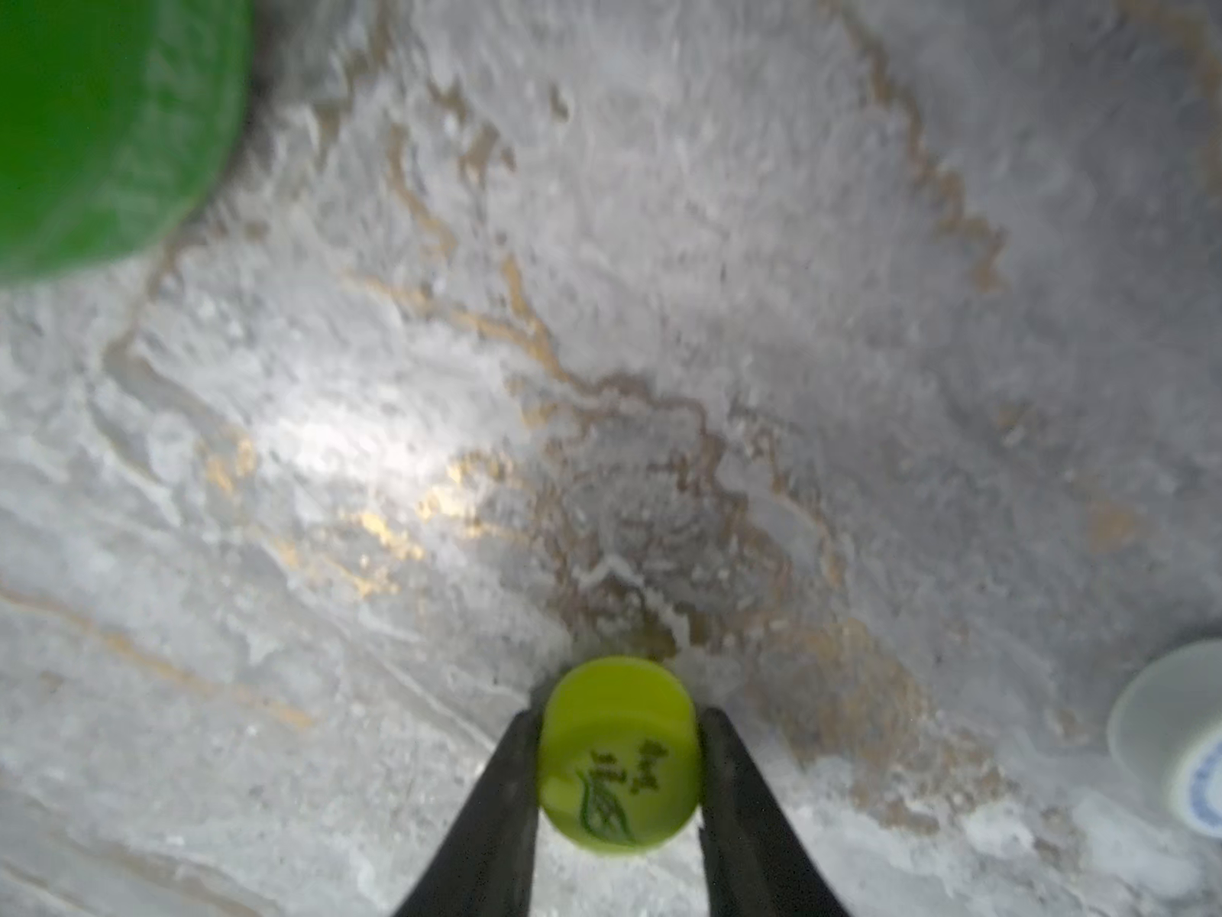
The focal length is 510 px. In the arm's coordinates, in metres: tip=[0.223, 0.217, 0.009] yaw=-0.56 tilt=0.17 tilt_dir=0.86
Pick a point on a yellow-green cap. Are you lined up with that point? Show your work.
Yellow-green cap: pixel (618, 772)
Spot straight below the gripper: (627, 742)
Gap right in the image ~ -0.002 m
Gap up in the image ~ 0.007 m, ignoring height (the point only appears below the landing spot because of the viewpoint)
Image right, in the arm's axes = (cos(yaw), sin(yaw)) = (cos(-0.56), sin(-0.56)) = (0.847, -0.531)
Image up, in the arm's axes = (-sin(yaw), cos(yaw)) = (0.531, 0.847)
Move = gap right * image right + gap up * image up = -0.002 * (0.847, -0.531) + 0.007 * (0.531, 0.847) = (0.002, 0.007) m
Goal = tip + move = (0.223, 0.217) + (0.002, 0.007) = (0.225, 0.224) m
Length of the move = sqrt(0.002**2 + 0.007**2) = 0.007 m
Lined up (within 0.02 m)? 0.007 < 0.02, so yes
